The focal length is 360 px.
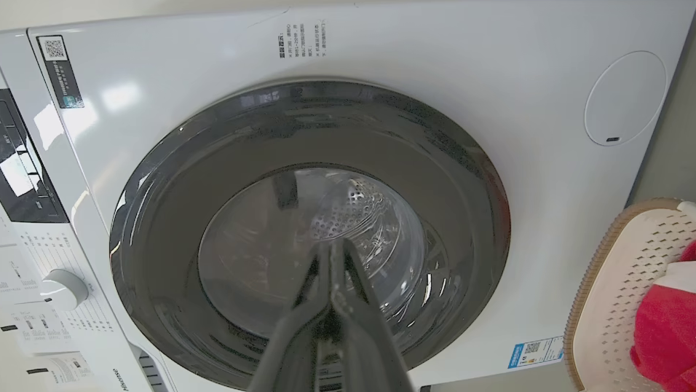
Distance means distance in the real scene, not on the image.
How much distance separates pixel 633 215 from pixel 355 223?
28.4cm

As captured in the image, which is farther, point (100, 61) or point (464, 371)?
point (464, 371)

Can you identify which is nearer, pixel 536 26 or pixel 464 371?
pixel 536 26

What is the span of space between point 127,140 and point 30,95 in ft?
0.321

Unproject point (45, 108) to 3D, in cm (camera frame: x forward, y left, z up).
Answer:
(32.5, 30.0, 8.6)

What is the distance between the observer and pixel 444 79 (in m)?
0.354

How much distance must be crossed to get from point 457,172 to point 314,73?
177mm

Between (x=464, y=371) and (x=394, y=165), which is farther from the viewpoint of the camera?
(x=464, y=371)

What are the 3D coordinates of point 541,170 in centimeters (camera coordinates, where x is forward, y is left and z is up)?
(42.2, -22.4, 2.9)

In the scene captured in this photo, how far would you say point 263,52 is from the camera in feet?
1.068

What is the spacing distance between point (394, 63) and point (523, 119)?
0.509 feet

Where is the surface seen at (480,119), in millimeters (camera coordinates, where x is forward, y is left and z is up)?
(379, -138, 81)

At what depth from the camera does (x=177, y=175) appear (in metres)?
0.334

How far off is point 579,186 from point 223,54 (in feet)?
1.413

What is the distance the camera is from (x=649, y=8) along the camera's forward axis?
0.343 m

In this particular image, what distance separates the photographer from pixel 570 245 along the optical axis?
49.0 cm

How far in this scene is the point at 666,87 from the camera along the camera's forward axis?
38.8 cm

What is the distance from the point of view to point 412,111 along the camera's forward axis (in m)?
0.327

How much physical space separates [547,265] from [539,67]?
0.918ft

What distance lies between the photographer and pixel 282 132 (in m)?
0.326

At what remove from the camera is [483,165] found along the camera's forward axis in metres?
0.371
